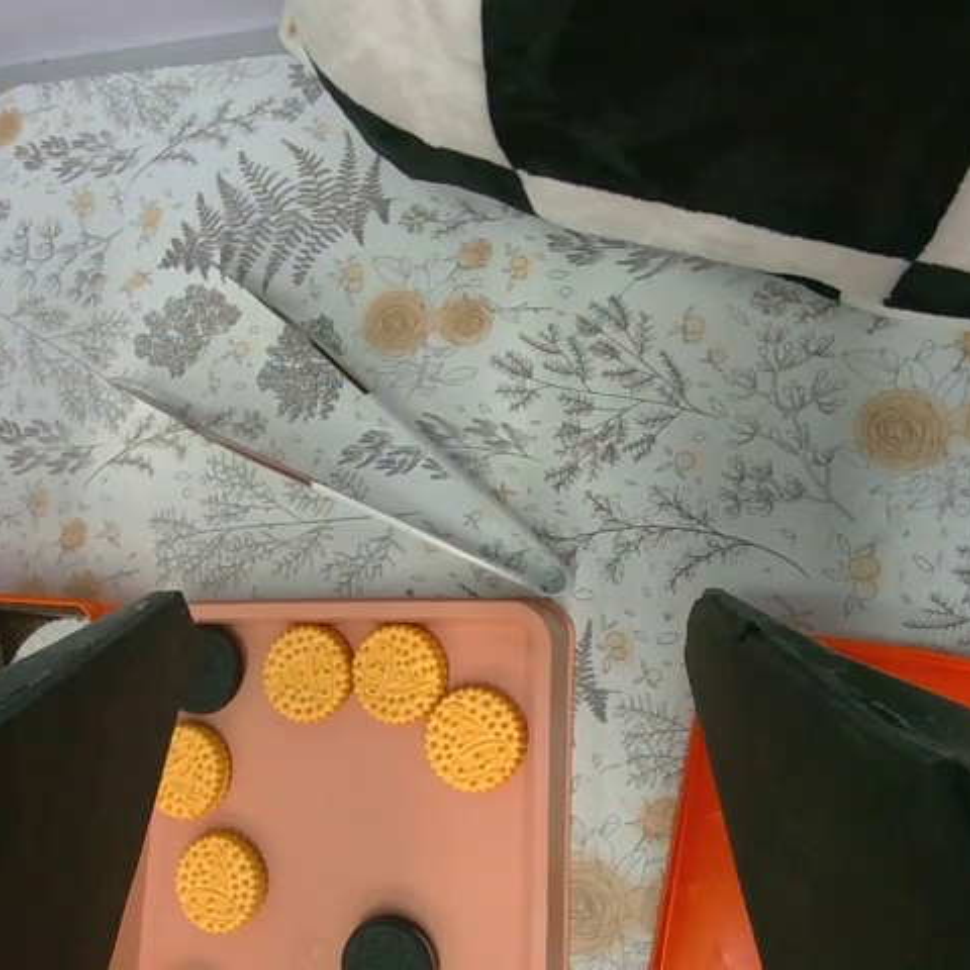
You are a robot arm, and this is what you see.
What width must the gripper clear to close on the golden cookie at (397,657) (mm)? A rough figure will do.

47

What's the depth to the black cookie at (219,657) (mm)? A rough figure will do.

455

